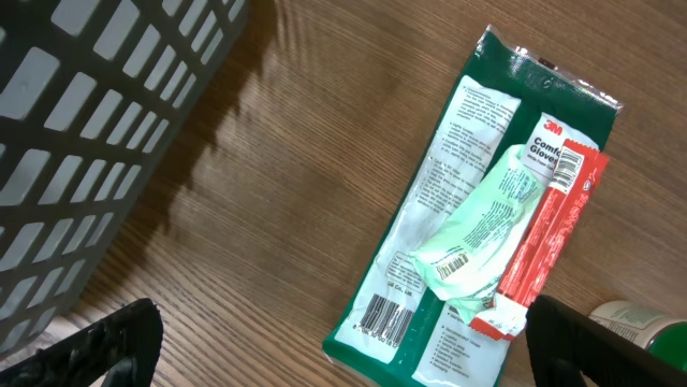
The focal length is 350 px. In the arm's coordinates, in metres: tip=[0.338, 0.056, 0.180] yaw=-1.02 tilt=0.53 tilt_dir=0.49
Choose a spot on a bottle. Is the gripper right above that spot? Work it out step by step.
Bottle: pixel (657, 331)
Where the gripper would land: (335, 253)
Error right in the image ≈ 0.218 m
Error up in the image ≈ -0.046 m
Image right, in the arm's axes = (cos(yaw), sin(yaw)) = (cos(-1.02), sin(-1.02)) = (0.523, -0.852)
Image up, in the arm's axes = (-sin(yaw), cos(yaw)) = (0.852, 0.523)
Move = error right · image right + error up · image up = 0.218 · (0.523, -0.852) + (-0.046) · (0.852, 0.523) = (0.075, -0.210) m
New position = tip + move = (0.338, 0.056) + (0.075, -0.210) = (0.413, -0.154) m
Distance to move = √(0.075² + (-0.210)²) = 0.223 m
Lined up (within 0.02 m)? 0.223 ≥ 0.02, so no
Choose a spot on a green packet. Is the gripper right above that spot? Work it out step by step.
Green packet: pixel (402, 340)
Where the gripper would land: (335, 253)
Error right in the image ≈ 0.053 m
Error up in the image ≈ -0.065 m
Image right, in the arm's axes = (cos(yaw), sin(yaw)) = (cos(-1.02), sin(-1.02)) = (0.523, -0.852)
Image up, in the arm's axes = (-sin(yaw), cos(yaw)) = (0.852, 0.523)
Move = error right · image right + error up · image up = 0.053 · (0.523, -0.852) + (-0.065) · (0.852, 0.523) = (-0.028, -0.079) m
New position = tip + move = (0.338, 0.056) + (-0.028, -0.079) = (0.310, -0.023) m
Distance to move = √((-0.028)² + (-0.079)²) = 0.084 m
Lined up (within 0.02 m)? 0.084 ≥ 0.02, so no
